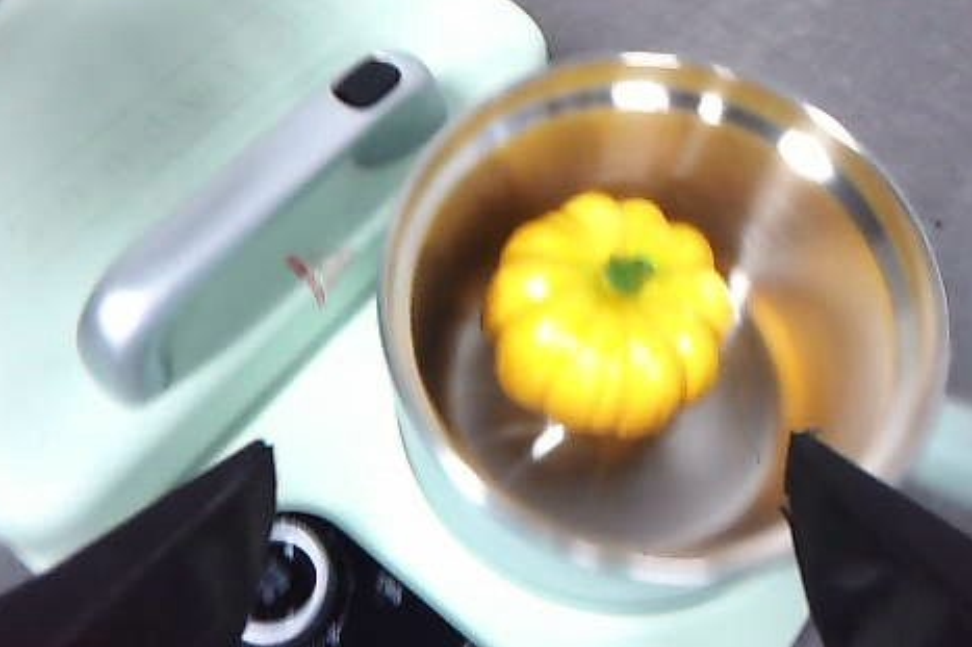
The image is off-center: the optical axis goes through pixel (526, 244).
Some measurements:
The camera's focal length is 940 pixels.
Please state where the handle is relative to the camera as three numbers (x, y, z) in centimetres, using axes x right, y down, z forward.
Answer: [-8.4, -0.2, 27.5]
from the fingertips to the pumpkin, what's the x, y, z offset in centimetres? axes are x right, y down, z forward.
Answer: [2.5, -0.9, 16.8]
